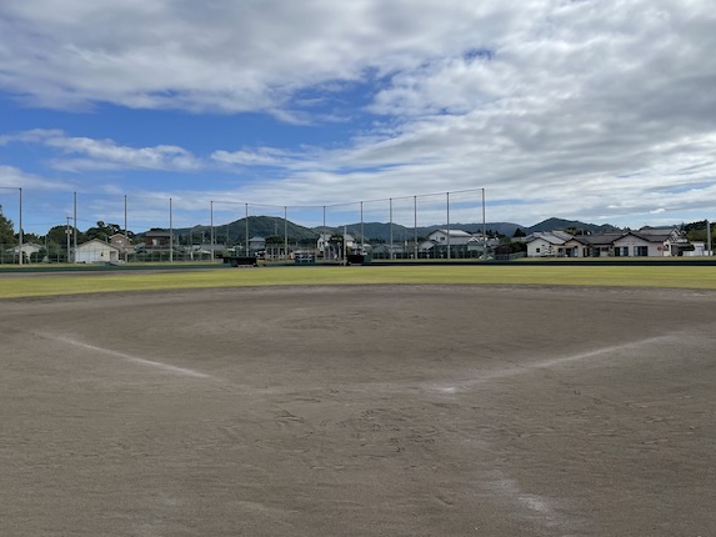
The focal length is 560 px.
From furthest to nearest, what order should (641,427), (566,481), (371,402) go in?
1. (371,402)
2. (641,427)
3. (566,481)

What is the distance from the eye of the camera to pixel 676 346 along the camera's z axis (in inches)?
413

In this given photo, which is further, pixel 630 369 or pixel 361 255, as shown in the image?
pixel 361 255

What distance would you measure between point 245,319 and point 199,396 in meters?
8.57

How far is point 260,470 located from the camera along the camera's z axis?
4427mm

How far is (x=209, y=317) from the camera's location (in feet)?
52.2

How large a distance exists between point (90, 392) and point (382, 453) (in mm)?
4391

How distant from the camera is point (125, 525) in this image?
3.49m

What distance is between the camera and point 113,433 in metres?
5.40

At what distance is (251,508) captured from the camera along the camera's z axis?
3715 mm

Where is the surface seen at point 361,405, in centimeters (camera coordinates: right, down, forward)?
(4, 160, 655)

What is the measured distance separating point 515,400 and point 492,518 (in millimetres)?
3322

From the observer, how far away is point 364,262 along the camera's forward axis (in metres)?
72.8

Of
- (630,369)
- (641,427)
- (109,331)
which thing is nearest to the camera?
(641,427)

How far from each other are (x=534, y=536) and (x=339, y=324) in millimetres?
11014

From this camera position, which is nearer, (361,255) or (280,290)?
(280,290)

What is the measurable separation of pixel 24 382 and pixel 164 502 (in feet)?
17.3

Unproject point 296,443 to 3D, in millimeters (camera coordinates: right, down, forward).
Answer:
(-559, 1603, 5105)

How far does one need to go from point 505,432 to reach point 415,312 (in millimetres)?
11126

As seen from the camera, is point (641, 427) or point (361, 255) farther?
point (361, 255)

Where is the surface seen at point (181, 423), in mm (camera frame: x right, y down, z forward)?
(-1824, 1612, 5782)

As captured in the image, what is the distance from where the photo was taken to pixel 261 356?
10.0 meters

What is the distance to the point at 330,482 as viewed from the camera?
4166mm
